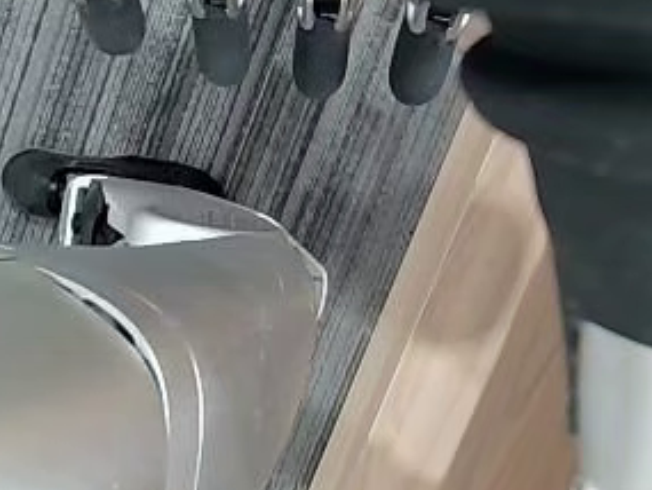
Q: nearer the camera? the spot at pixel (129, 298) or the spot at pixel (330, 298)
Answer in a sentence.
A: The spot at pixel (129, 298) is in front.
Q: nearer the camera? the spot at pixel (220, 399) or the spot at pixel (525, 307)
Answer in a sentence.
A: The spot at pixel (220, 399) is in front.
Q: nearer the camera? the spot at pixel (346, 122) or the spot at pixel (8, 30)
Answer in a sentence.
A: The spot at pixel (8, 30) is in front.
